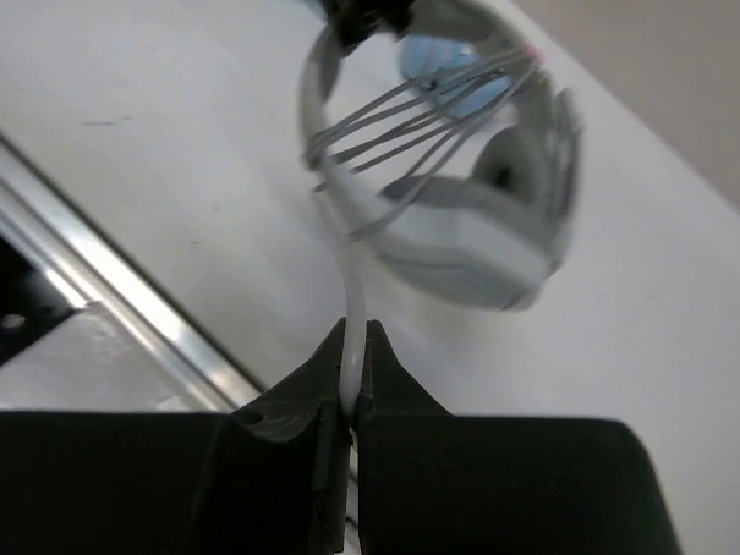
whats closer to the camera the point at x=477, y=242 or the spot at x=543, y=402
point at x=477, y=242
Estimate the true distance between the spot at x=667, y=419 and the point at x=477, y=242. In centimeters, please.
40.7
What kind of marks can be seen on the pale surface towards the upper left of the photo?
Small, faint dark marks
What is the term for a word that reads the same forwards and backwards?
A palindrome
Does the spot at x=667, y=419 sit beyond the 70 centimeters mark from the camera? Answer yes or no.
no
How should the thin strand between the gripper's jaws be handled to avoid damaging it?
Pull gently, without jerking
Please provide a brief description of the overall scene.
Two black gripper jaws hold a thin, pale strand above a light-coloured surface. Beyond them is a blurry, pale, ring-shaped object with several grey cords across it, and a blue item is partly visible behind it. A shiny metallic strip runs diagonally across the left side of the view.
